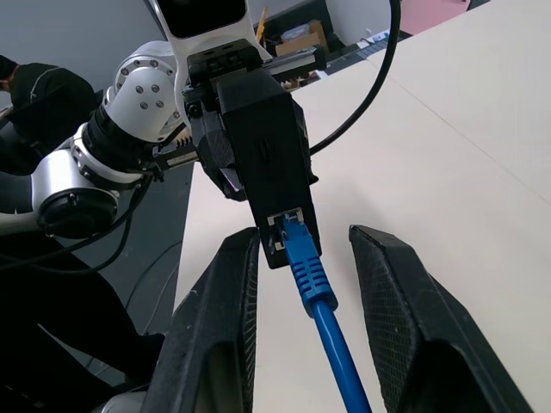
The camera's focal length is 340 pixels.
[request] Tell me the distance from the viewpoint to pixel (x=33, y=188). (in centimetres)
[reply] 27.6
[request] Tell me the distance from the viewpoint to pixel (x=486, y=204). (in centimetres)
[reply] 33.1
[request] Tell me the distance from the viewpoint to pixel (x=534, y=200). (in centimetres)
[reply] 31.6
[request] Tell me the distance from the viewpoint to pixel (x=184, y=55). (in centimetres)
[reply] 16.6
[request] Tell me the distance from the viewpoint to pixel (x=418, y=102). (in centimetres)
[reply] 50.4
